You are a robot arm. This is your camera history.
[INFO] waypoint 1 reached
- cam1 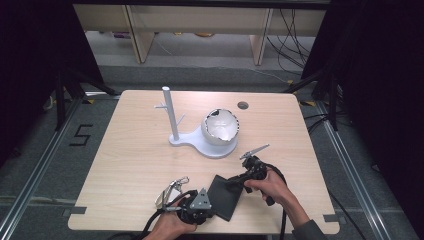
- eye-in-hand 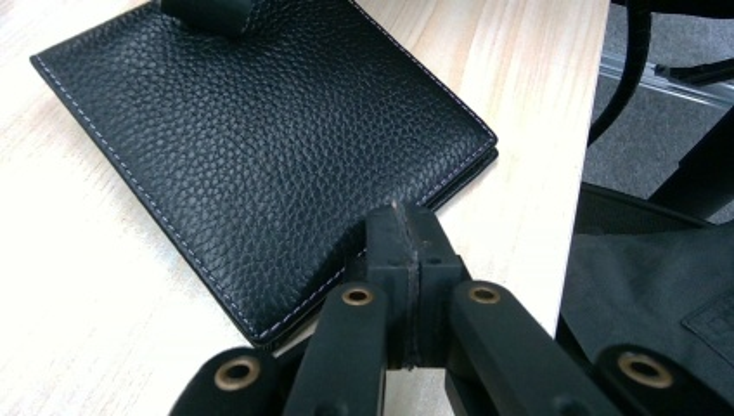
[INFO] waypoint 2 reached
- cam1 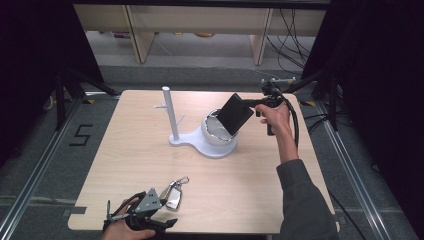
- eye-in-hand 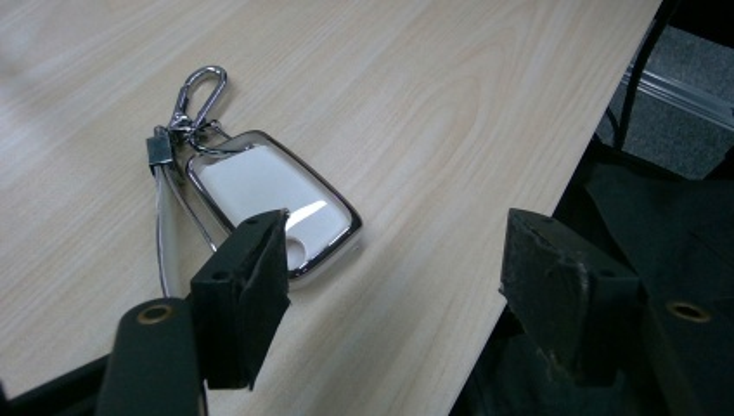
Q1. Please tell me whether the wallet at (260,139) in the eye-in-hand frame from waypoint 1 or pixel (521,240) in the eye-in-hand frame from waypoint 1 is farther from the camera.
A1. pixel (521,240) in the eye-in-hand frame from waypoint 1

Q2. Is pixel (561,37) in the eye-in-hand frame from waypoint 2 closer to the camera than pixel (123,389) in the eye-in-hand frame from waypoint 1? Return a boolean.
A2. false

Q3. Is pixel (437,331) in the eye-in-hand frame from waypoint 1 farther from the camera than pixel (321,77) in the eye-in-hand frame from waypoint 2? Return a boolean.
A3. false

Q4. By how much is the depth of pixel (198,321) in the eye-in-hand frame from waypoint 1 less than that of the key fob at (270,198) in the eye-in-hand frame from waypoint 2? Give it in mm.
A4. 37 mm

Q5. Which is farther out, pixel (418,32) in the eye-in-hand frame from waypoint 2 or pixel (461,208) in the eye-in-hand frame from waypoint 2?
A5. pixel (418,32) in the eye-in-hand frame from waypoint 2

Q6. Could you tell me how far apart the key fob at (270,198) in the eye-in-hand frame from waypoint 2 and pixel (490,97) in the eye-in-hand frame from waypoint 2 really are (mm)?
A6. roughly 124 mm

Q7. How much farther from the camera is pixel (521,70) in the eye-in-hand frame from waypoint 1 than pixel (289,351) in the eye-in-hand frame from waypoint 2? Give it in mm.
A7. 25 mm

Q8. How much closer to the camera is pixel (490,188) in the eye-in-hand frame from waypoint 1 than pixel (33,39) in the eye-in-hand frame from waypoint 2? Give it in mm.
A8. 61 mm

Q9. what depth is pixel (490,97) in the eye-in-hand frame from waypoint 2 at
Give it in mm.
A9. roughly 193 mm

